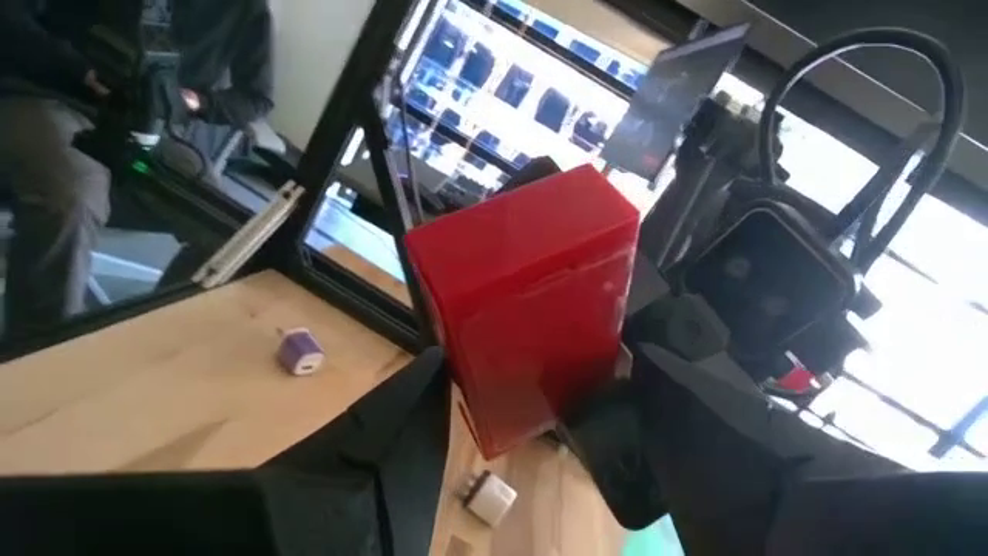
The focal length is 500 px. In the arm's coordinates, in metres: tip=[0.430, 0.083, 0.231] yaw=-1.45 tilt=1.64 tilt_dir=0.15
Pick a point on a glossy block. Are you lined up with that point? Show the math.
Glossy block: pixel (531, 309)
Going straight down, the gripper lands at: (507, 430)
Gap right in the image ≈ -0.016 m (measured parallel to the ground, though from here the point appears right of the landing spot)
Gap up in the image ≈ -0.022 m (measured parallel to the ground, though from here the point appears above the landing spot)
Image right, in the arm's axes = (cos(yaw), sin(yaw)) = (cos(-1.45), sin(-1.45)) = (0.121, -0.993)
Image up, in the arm's axes = (-sin(yaw), cos(yaw)) = (0.993, 0.121)
Move = gap right × image right + gap up × image up = -0.016 × (0.121, -0.993) + (-0.022) × (0.993, 0.121) = (-0.024, 0.013) m
New position = tip + move = (0.430, 0.083) + (-0.024, 0.013) = (0.406, 0.096) m
Distance to move = √((-0.024)² + 0.013²) = 0.027 m
Lined up (within 0.02 m)? 0.027 ≥ 0.02, so no
